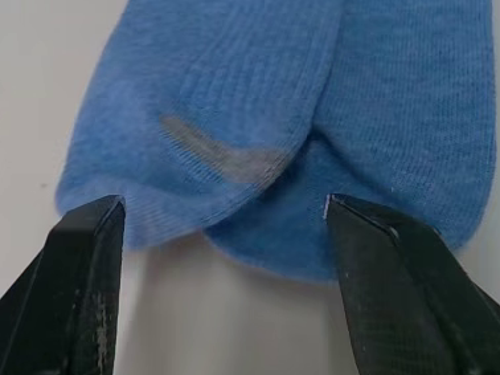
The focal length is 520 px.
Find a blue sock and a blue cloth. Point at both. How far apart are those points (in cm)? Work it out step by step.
Blue sock: at (210, 74), depth ≈ 12.7 cm
Blue cloth: at (299, 52), depth ≈ 12.7 cm
Difference across the image ≈ 2.2 cm
Depth difference = 12.7 − 12.7 = 0.0 cm
Distance = √(difference across the image² + depth difference²) = √(2.2² + 0.0²) = 2.2 cm
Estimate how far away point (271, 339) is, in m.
0.115
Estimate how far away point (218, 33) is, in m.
0.135
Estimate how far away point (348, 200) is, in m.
0.093
